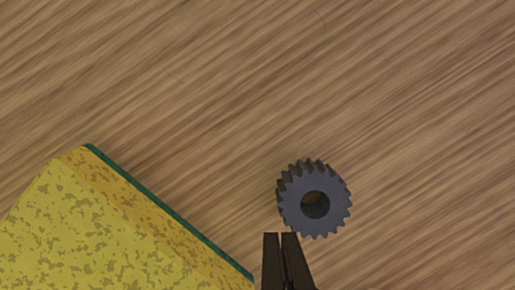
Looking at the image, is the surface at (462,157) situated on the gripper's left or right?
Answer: right
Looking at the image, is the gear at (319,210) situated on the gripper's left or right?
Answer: right
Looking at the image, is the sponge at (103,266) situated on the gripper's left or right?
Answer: left
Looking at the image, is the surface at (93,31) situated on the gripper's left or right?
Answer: left
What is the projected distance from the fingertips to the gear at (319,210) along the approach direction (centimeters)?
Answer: 4 centimeters
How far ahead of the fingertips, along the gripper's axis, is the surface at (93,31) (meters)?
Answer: 0.07 meters
